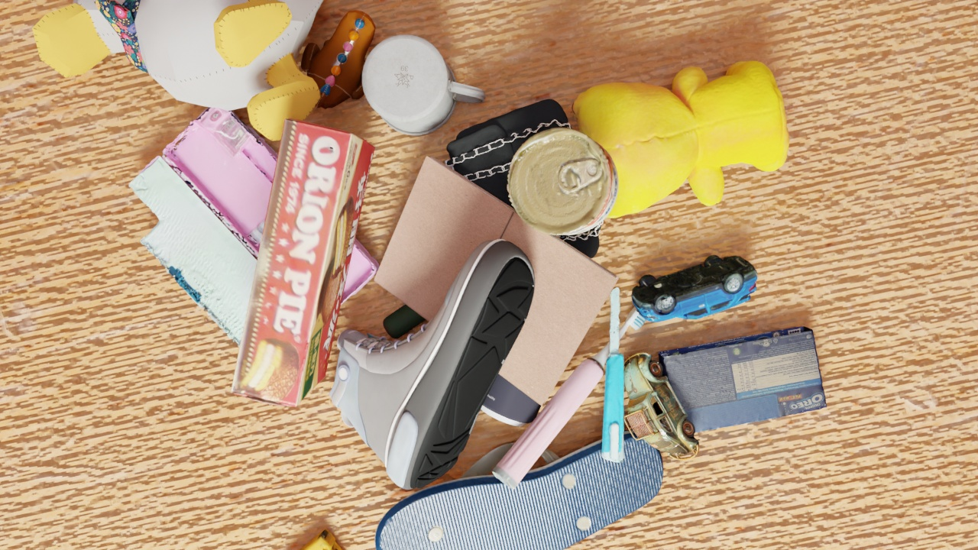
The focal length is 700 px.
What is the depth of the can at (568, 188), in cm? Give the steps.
Opposite edges: (507, 181), (617, 181)
True size ≈ 9.0 cm
Size in pixels = 617 - 507 = 110 px
Depth = focal length * true size / size in pixels = 700 * 9.0 / 110 = 57.3 cm
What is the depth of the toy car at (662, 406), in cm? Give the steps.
Opposite edges: (629, 357), (683, 459)
True size ≈ 11.1 cm
Size in pixels = sqrt((683 - 629)^2 + (459 - 357)^2) = 115 px
Depth = focal length * true size / size in pixels = 700 * 11.1 / 115 = 67.6 cm
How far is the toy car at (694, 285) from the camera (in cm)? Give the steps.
Opposite edges: (634, 308), (757, 271)
True size ≈ 12.4 cm
Size in pixels = sqrt((757 - 634)^2 + (308 - 271)^2) = 128 px
Depth = focal length * true size / size in pixels = 700 * 12.4 / 128 = 67.8 cm
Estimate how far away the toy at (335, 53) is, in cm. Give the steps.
Opposite edges: (349, 11), (331, 107)
True size ≈ 9.2 cm
Size in pixels = sqrt((349 - 331)^2 + (107 - 11)^2) = 98 px
Depth = focal length * true size / size in pixels = 700 * 9.2 / 98 = 65.7 cm
